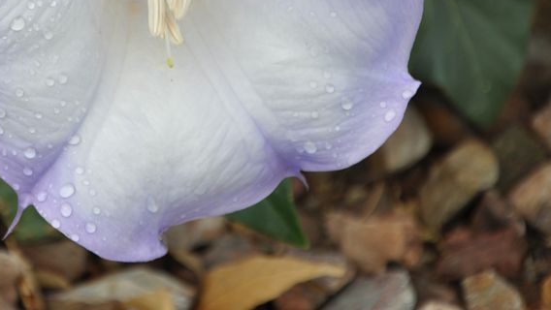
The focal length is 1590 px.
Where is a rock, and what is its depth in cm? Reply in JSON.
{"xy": [376, 239], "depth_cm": 50.3}
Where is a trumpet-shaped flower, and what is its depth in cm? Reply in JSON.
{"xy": [170, 16], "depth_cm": 43.0}
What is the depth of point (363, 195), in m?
0.522
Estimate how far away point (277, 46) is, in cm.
42.0
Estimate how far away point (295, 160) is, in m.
0.411
